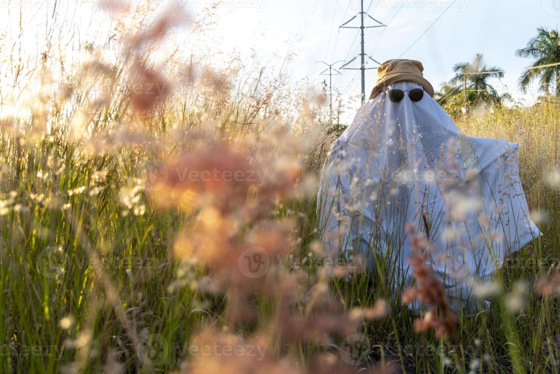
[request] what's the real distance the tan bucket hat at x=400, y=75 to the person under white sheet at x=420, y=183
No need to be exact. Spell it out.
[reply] sixty-three centimetres
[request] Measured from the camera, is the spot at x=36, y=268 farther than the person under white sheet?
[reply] no
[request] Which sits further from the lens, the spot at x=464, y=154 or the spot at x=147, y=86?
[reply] the spot at x=464, y=154
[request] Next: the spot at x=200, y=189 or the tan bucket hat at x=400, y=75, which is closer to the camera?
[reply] the spot at x=200, y=189
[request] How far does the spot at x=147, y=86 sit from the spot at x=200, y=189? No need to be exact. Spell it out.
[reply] eighty-six centimetres
